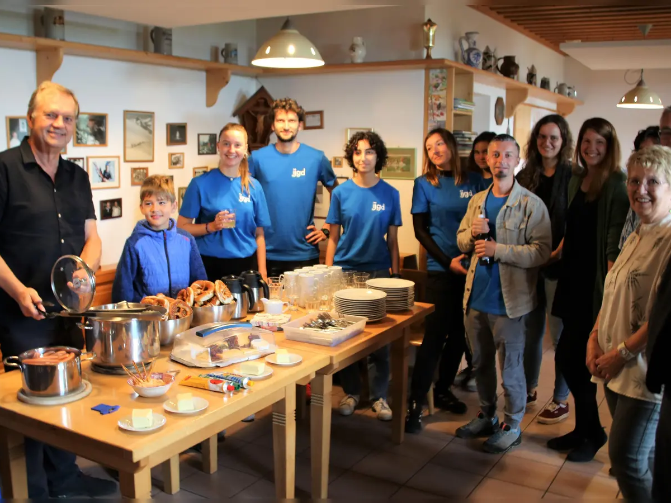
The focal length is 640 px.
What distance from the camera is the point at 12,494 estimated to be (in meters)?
1.75

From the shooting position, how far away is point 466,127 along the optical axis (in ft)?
17.9

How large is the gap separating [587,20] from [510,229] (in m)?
3.50

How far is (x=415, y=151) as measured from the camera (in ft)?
16.4

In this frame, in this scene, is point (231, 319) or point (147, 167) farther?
point (147, 167)

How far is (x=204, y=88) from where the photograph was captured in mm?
4940

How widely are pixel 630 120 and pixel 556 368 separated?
607cm

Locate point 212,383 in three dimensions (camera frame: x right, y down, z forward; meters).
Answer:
(-0.37, 0.39, 1.89)

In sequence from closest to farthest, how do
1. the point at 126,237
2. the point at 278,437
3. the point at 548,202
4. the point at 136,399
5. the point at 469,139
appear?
the point at 136,399, the point at 278,437, the point at 548,202, the point at 126,237, the point at 469,139

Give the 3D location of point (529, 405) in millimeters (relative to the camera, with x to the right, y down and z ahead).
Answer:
(1147, 915, 3858)

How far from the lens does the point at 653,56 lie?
272 centimetres

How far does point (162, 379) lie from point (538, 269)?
6.61 ft

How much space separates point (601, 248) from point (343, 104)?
290cm

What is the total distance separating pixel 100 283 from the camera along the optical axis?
3.91 metres

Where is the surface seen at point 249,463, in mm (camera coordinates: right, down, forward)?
(-419, 1031, 3091)

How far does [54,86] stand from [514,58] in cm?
497

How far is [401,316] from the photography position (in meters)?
2.96

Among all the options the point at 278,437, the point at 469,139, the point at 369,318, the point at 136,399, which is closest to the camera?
the point at 136,399

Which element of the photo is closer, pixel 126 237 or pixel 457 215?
pixel 457 215

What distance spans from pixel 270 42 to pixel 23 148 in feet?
4.84

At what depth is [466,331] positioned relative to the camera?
128 inches

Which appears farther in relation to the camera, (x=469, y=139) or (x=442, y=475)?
(x=469, y=139)

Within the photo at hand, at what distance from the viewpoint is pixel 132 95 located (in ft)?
14.2
